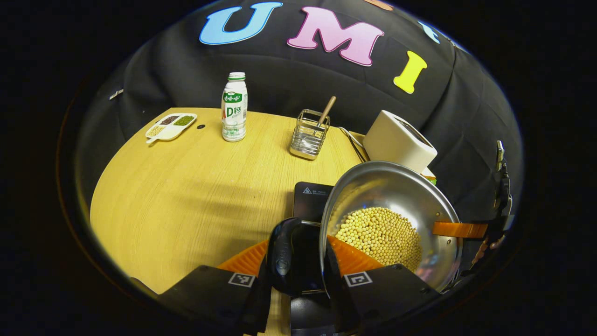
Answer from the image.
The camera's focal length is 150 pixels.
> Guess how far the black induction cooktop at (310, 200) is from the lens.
8.3 in
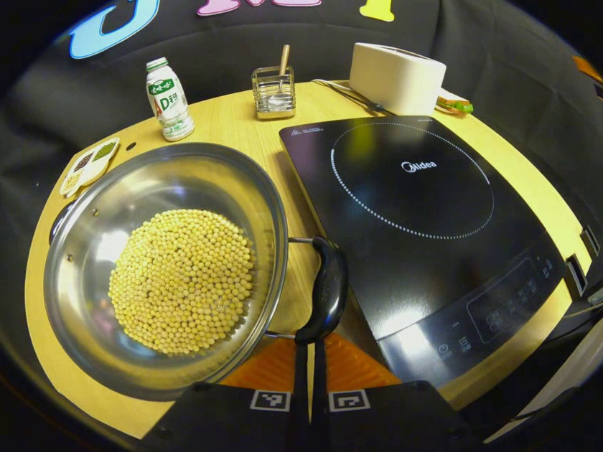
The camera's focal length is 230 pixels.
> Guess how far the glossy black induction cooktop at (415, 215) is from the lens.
7.4 in
